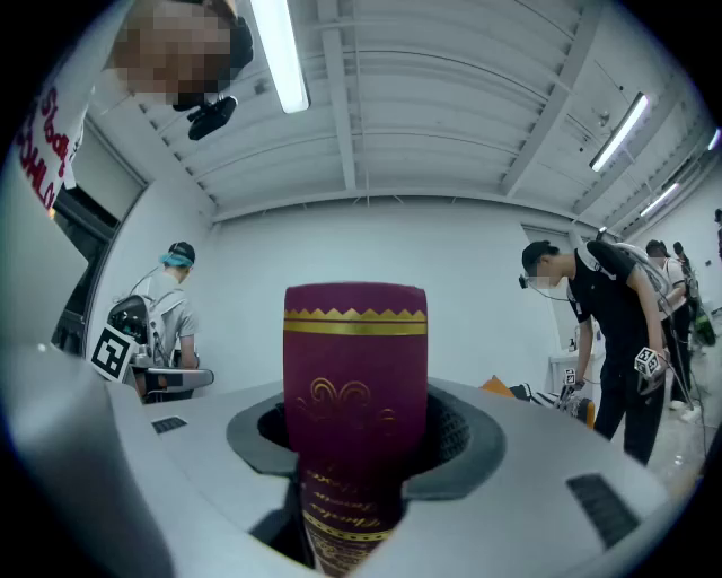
the spot at pixel (x=219, y=281) distance from lens	6 feet
the spot at pixel (x=441, y=316) distance from lens	5 feet
the spot at pixel (x=332, y=165) distance from lens	5 feet
